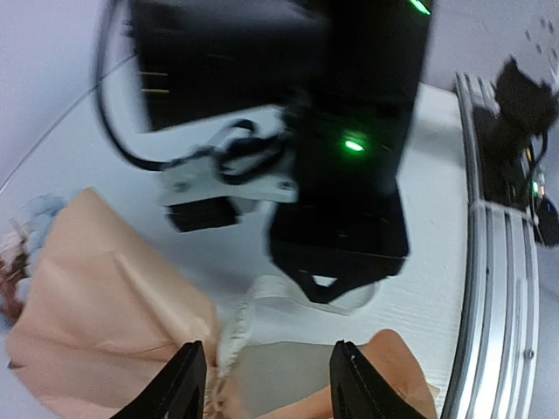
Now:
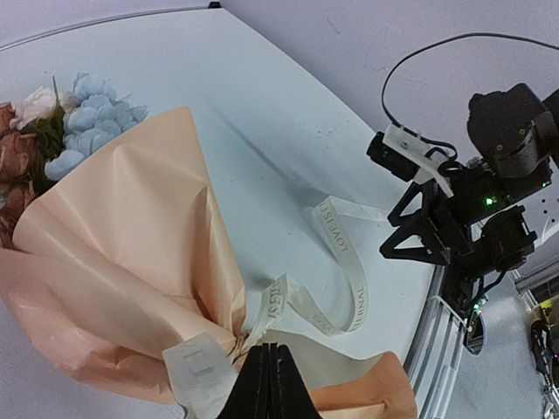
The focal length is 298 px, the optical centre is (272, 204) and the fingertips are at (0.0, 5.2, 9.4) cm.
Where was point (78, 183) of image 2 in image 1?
[34, 301]
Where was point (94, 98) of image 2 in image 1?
[38, 218]
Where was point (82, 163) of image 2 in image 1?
[30, 285]
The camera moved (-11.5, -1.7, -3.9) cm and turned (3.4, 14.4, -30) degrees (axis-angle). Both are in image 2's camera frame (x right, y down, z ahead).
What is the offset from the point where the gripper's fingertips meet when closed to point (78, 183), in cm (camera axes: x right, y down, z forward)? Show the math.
Same point in image 1: (34, 301)
Lens distortion: too large to triangulate
Estimated depth ≈ 15.3 cm
Right of the camera ≈ -11.7 cm
Down from the camera ≈ -1.2 cm
From the fingertips = (right, down, depth) - fingertips = (-11.7, -1.2, 15.3) - (0.0, 5.2, 9.4) = (-11.7, -6.4, 5.9) cm
Between the fingers? no
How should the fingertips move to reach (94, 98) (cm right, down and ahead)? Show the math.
Same point in image 1: (38, 218)
Lens distortion: too large to triangulate
Estimated depth ≈ 21.2 cm
Right of the camera ≈ -15.1 cm
Down from the camera ≈ -9.0 cm
From the fingertips = (right, down, depth) - fingertips = (-15.1, -9.0, 21.2) - (0.0, 5.2, 9.4) = (-15.1, -14.2, 11.8) cm
Between the fingers? no
